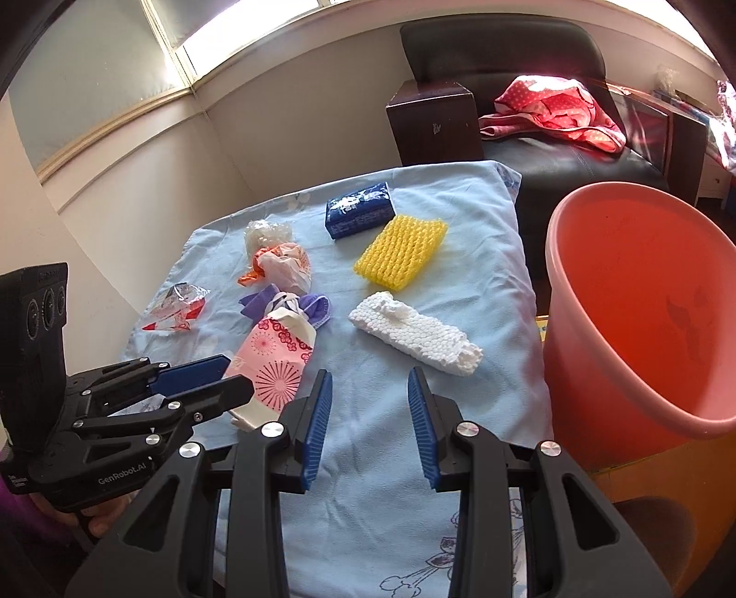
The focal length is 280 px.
The point at (343, 326) further away than the point at (598, 344)? Reply YES or NO. YES
What is the distance between the camera and the point at (127, 356) in m? 0.301 meters
From the camera, how far is the point at (338, 424) in m? 0.164 meters
Length of the straight line joining the point at (345, 114) and the point at (127, 356) in m? 1.227 meters
How far off is the point at (244, 199) from whoever took this picture in m? 1.367 meters
For this image, determine the depth of the point at (345, 114). Give it in m. 1.066 meters
How far off is the point at (307, 341) from whoever took this picture in m? 0.194 meters
If you measured straight from the point at (598, 344) to the point at (244, 199) with a ruler, what would you get in m? 1.602 meters
